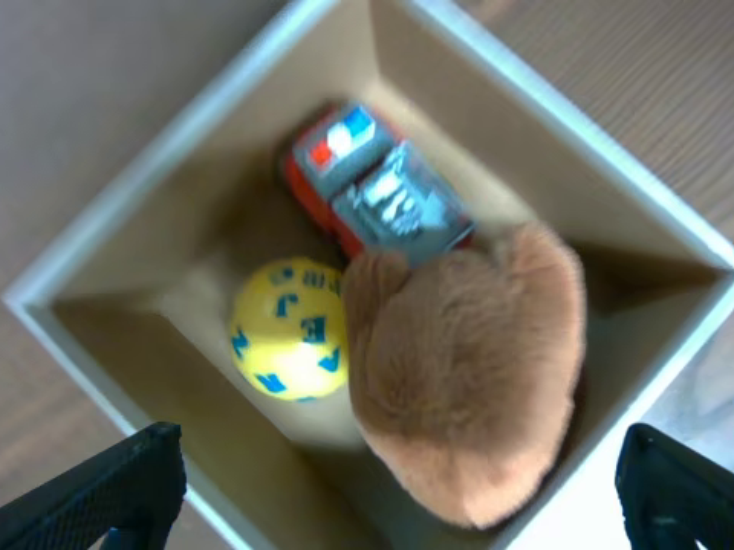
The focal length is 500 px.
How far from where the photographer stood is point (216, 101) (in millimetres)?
193

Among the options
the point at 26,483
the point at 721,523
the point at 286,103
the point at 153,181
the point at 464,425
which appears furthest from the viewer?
the point at 26,483

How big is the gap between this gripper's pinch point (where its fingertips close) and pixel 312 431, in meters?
0.181

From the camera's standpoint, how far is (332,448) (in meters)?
0.264

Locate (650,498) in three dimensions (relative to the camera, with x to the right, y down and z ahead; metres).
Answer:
(0.048, 0.038, 0.080)

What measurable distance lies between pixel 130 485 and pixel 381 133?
0.166 metres

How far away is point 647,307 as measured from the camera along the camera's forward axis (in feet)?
0.724

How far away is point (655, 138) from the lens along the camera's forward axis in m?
0.269

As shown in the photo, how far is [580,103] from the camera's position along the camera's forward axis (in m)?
0.275

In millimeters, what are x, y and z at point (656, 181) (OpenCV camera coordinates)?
(162, -53, 267)

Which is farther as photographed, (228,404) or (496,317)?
(228,404)

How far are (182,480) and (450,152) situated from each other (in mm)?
224

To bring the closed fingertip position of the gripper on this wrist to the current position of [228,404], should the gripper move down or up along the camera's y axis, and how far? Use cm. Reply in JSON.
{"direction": "down", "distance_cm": 2.9}

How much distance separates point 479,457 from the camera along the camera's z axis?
147 millimetres

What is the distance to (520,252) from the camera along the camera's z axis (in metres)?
0.159

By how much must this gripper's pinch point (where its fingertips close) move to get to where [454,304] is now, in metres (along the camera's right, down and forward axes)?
(0.023, -0.025, 0.060)

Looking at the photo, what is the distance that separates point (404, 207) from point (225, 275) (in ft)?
0.417

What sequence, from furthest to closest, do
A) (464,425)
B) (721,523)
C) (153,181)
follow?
(153,181) > (464,425) > (721,523)

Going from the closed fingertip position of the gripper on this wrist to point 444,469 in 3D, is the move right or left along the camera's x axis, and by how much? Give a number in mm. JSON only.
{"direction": "right", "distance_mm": 20}

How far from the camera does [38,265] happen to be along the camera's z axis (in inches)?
11.37

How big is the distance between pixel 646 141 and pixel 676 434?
0.161 metres

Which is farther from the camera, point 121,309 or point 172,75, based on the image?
point 172,75

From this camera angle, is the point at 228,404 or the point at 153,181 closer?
the point at 153,181

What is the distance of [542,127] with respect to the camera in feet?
0.630

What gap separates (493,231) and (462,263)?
117 mm

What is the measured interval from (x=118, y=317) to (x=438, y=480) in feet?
0.545

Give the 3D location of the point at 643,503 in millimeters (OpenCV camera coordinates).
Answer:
(48, 40, 83)
